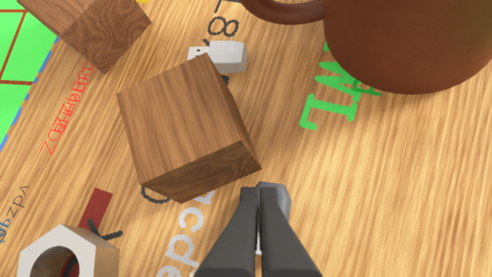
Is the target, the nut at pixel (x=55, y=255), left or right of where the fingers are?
Left.
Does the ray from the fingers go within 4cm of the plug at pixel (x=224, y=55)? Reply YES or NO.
NO.
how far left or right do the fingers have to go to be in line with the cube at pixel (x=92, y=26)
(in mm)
Left by 86mm.
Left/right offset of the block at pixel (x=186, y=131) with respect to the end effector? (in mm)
Left by 29mm.
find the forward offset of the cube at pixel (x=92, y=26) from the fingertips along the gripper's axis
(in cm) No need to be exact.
6cm.
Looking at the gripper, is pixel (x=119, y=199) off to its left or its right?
Left.
